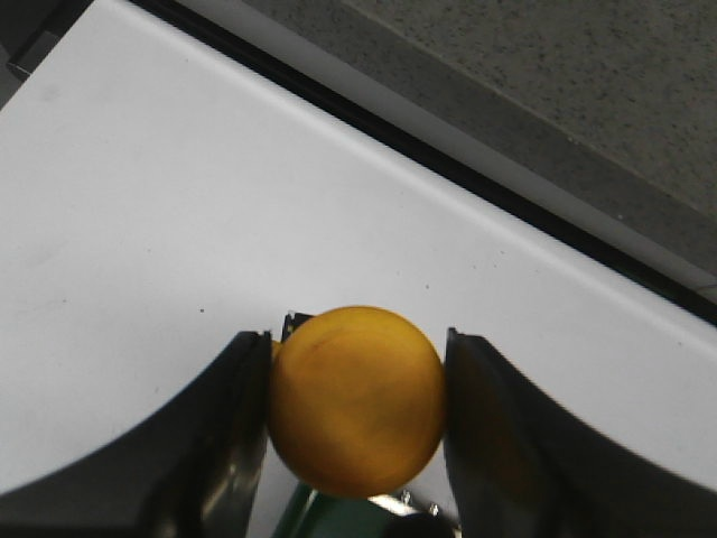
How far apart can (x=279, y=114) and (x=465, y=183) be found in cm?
12.3

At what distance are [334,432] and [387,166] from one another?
9.89 inches

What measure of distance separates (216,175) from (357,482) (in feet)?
0.81

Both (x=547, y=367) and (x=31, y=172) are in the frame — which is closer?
(x=31, y=172)

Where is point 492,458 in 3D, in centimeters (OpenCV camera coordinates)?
(2.2, 3.5, 9.1)

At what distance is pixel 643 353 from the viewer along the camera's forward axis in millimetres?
341

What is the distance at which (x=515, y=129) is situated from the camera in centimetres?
26.9

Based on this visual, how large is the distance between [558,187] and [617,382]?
4.94 inches

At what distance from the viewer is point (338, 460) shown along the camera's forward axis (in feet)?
0.34

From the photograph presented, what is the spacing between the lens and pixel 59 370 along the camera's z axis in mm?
279

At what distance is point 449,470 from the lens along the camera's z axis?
0.12 m

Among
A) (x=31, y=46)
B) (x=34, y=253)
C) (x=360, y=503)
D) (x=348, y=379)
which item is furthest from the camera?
(x=31, y=46)

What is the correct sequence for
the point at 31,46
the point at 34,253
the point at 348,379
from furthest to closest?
1. the point at 31,46
2. the point at 34,253
3. the point at 348,379

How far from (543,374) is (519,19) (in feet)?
0.65

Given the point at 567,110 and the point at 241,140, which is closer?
the point at 567,110

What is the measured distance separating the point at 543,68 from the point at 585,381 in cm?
18.4

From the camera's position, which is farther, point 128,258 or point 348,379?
point 128,258

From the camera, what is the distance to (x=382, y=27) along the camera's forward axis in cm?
25.4

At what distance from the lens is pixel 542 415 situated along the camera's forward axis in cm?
8.5

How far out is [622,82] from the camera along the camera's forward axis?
27.0 cm

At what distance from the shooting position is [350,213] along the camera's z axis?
329 mm

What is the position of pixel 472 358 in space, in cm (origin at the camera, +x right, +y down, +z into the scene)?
(2.2, 2.2, 10.6)

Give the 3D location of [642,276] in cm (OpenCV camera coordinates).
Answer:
(18.1, 2.0, 35.3)
